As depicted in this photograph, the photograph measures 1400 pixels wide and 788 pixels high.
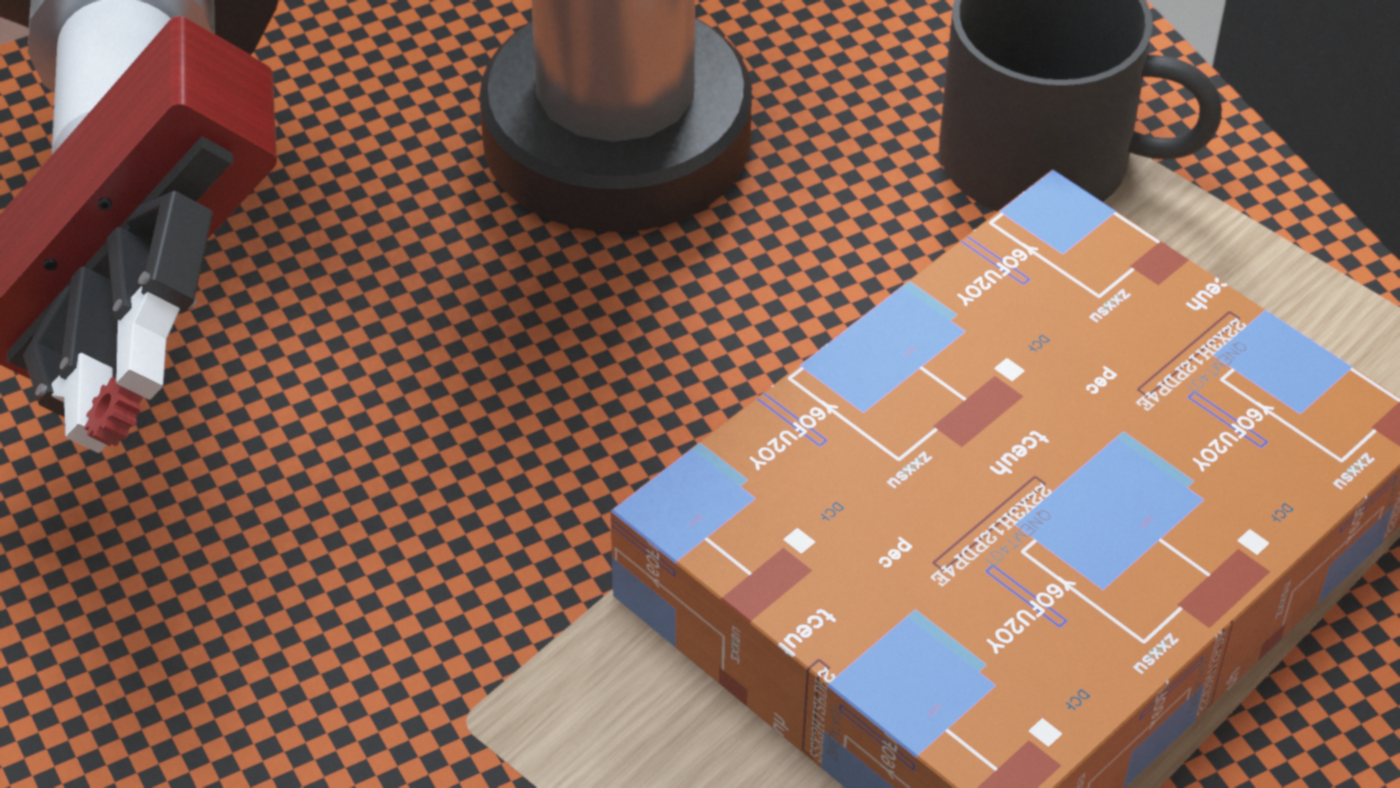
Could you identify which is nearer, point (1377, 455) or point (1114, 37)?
point (1377, 455)

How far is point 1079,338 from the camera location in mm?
1105

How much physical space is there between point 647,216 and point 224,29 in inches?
8.07

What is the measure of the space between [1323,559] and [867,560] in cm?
17.8

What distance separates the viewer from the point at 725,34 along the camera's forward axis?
1304 mm

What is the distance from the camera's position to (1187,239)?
1.219m

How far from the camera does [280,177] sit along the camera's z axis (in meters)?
1.240

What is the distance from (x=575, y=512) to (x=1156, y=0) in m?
1.456

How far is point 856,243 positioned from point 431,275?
0.614ft

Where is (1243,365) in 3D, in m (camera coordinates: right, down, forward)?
(0.216, -0.011, 1.096)

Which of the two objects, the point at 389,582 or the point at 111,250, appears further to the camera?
the point at 389,582

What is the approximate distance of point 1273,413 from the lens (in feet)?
3.544

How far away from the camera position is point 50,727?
1.049 m

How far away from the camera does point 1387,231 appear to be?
1709mm

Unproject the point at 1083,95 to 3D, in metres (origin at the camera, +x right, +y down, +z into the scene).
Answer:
(0.163, -0.127, 1.170)

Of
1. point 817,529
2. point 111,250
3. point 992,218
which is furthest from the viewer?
point 992,218

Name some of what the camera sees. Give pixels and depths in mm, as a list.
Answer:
- gear (112, 413): 910 mm

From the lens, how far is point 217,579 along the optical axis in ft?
3.591
